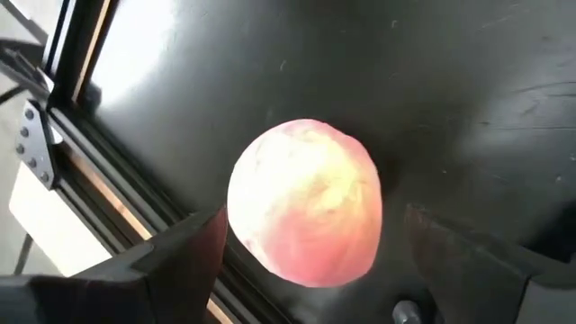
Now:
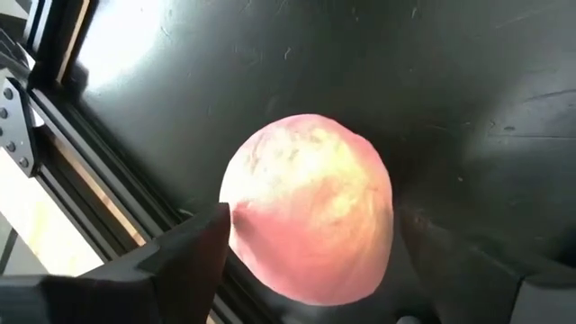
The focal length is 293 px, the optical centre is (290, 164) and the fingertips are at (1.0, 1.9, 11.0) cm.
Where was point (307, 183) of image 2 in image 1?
[302, 179]
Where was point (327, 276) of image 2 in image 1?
[323, 258]
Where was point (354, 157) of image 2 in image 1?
[344, 154]
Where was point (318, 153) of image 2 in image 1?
[311, 153]
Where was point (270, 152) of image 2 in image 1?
[269, 155]
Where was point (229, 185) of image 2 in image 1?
[234, 187]
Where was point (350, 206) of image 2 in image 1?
[342, 197]
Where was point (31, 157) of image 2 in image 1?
[51, 172]
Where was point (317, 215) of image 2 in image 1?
[312, 206]
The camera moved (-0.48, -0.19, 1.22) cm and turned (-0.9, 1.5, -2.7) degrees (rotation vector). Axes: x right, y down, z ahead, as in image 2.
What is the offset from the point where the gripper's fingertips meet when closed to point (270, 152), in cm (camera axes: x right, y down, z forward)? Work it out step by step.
Match in image 1: (269, 155)
Lens distortion: small
With the camera's turn undone = (269, 155) rotated by (0.9, -1.5, 2.7) degrees = (262, 149)
Parallax in x = 262 - 270 = -8 px, too small to triangulate
Depth ≈ 10.5 cm
Right of the camera = (x - centre x) * depth / focal length = (270 - 290) * 10.5 / 293 = -0.7 cm
Down from the camera = (y - centre y) * depth / focal length = (152 - 164) * 10.5 / 293 = -0.4 cm
From the fingertips = (right, down, depth) - fingertips = (-0.7, -0.4, 10.5) - (1.0, 1.9, 11.0) = (-1.7, -2.3, -0.5) cm
Would closing now pinch that exact spot? no
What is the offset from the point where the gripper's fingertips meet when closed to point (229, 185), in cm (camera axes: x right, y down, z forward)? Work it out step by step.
Match in image 1: (234, 187)
Lens distortion: small
With the camera's turn undone = (234, 187) rotated by (0.9, -1.5, 2.7) degrees = (225, 180)
Parallax in y = 180 - 185 = -5 px, too small to triangulate
Depth ≈ 11.1 cm
Right of the camera = (x - centre x) * depth / focal length = (229 - 290) * 11.1 / 293 = -2.3 cm
Down from the camera = (y - centre y) * depth / focal length = (185 - 164) * 11.1 / 293 = 0.8 cm
From the fingertips = (right, down, depth) - fingertips = (-2.3, 0.8, 11.1) - (1.0, 1.9, 11.0) = (-3.3, -1.1, 0.1) cm
Would closing now pinch that exact spot? maybe
